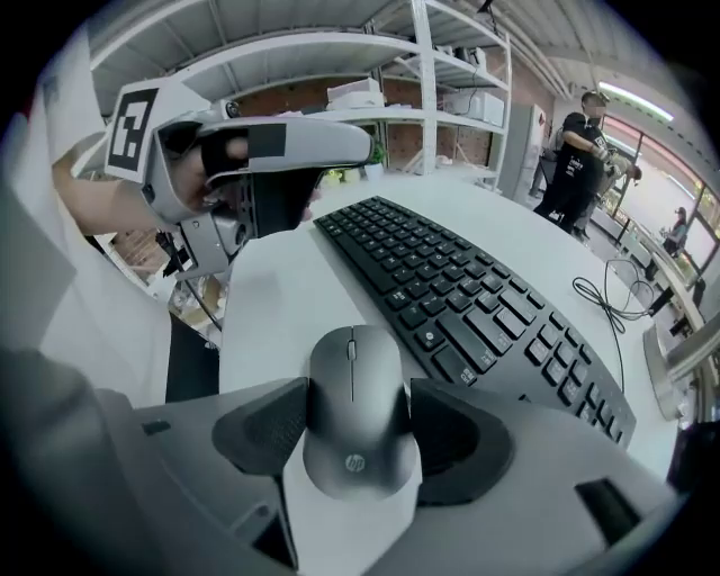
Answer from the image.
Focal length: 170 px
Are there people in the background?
Yes, there are people in the background.
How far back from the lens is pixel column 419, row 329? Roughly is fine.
120 mm
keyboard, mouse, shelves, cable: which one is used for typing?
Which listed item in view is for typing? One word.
Keyboard
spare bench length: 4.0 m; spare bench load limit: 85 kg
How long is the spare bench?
4.0 m
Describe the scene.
A gripper holds a computer mouse over a white table with a black keyboard on it. A hand on the left holds another gripper device with a black-and-white marker. Metal shelves stand behind the table, and people are in the background near large windows.
